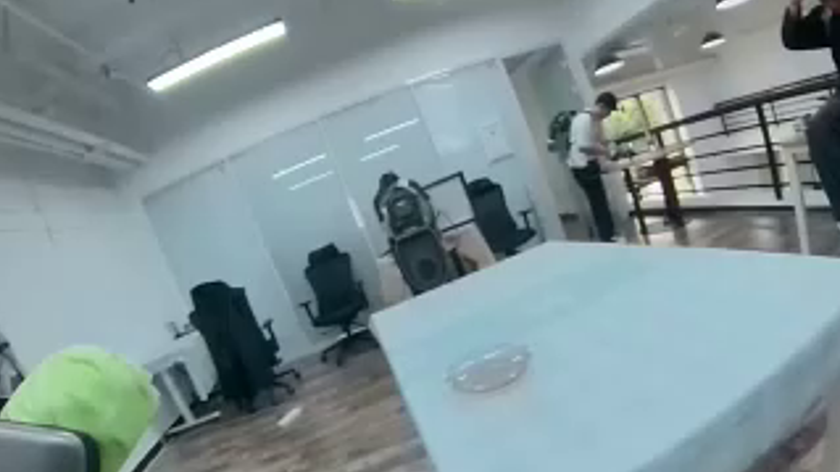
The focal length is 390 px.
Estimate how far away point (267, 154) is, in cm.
407.7
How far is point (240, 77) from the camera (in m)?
3.896
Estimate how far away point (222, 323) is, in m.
3.028
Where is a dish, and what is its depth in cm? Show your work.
Position in the image: (485, 373)
Edge pixels: (454, 388), (527, 357)
Span in the image = √((527 - 454)² + (388 - 357)²) = 79 px
Actual span ≈ 14.3 cm
Distance from the camera = focal length · actual span / span in the image = 390 · 14.3 / 79 = 70.6 cm
